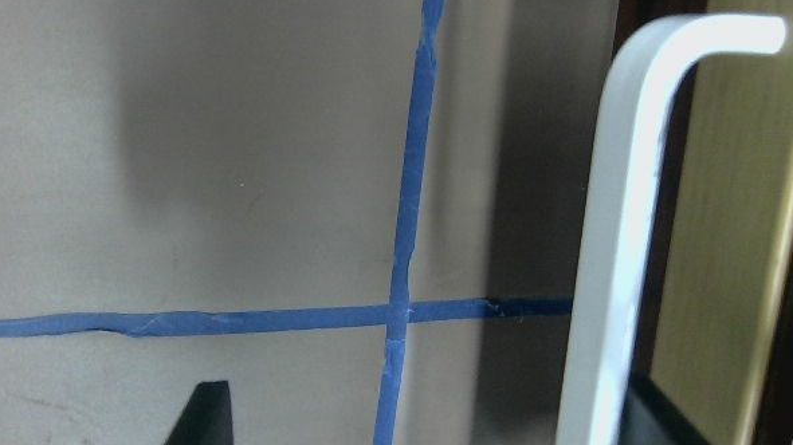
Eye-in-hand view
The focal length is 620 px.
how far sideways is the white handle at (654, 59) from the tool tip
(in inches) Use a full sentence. The horizontal offset in the image from the tool tip to the white handle at (654, 59) is 2.7 inches to the right.
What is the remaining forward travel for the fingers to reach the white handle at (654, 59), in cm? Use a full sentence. The approach depth from the fingertips to the white handle at (654, 59) is about 2.6 centimetres.
